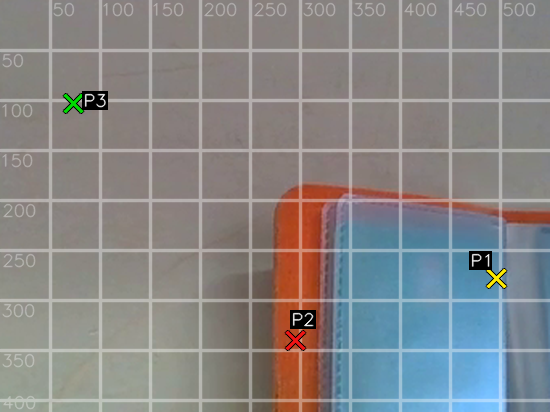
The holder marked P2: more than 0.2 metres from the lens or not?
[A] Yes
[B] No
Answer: [B]
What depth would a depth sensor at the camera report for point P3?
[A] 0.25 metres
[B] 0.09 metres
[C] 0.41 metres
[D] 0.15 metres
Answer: [D]
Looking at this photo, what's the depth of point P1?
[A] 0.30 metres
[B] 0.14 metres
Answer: [B]
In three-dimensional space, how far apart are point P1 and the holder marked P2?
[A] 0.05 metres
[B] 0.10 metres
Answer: [A]
